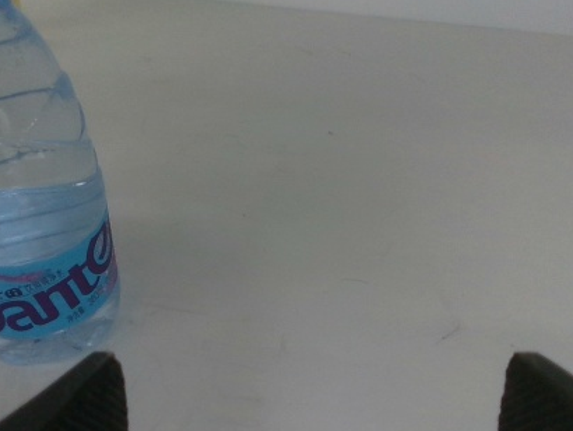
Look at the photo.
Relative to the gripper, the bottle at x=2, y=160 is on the left.
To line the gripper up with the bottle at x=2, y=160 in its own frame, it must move 2 cm up.
